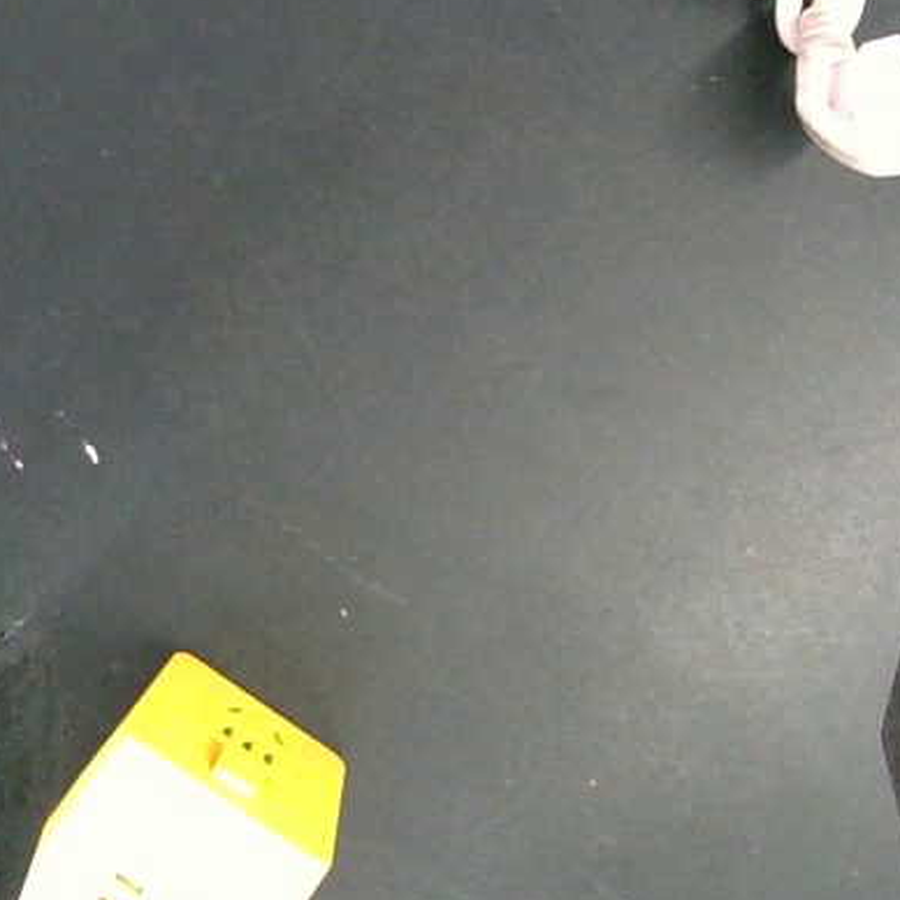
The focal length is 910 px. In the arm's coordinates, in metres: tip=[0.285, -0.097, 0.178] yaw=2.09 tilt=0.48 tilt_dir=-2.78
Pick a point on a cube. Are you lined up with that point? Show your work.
Cube: at (186, 817)
Spot straight below the gripper: (436, 505)
Error right in the picture: about -0.058 m
Error up in the picture: about -0.064 m
Picture right, in the arm's axes = (cos(yaw), sin(yaw)) = (cos(2.09), sin(2.09)) = (-0.496, 0.868)
Picture up, in the arm's axes = (-sin(yaw), cos(yaw)) = (-0.868, -0.496)
Move = error right * picture right + error up * picture up = -0.058 * (-0.496, 0.868) + (-0.064) * (-0.868, -0.496) = (0.084, -0.019) m
Target = tip + move = (0.285, -0.097) + (0.084, -0.019) = (0.369, -0.116) m
Length of the move = sqrt(0.084^2 + (-0.019)^2) = 0.086 m
Lined up (within 0.02 m)? 0.086 >= 0.02, so no
